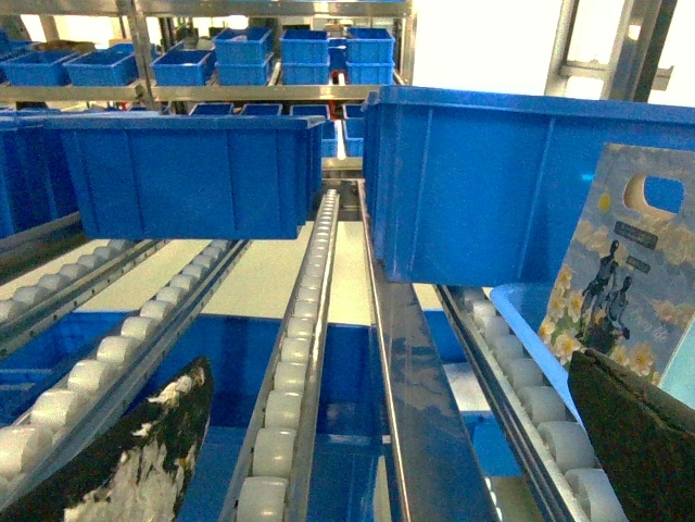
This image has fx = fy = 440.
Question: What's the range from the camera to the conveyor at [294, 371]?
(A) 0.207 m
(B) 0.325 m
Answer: B

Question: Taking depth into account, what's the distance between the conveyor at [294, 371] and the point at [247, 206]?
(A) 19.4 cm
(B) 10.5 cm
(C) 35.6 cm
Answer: C

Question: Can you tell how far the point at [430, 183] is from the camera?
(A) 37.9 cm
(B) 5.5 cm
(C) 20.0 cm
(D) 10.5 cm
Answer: A

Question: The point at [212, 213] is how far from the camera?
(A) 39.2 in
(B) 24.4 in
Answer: B

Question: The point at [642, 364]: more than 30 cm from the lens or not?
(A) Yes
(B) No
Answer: B

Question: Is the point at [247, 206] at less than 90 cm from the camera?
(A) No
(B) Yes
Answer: B

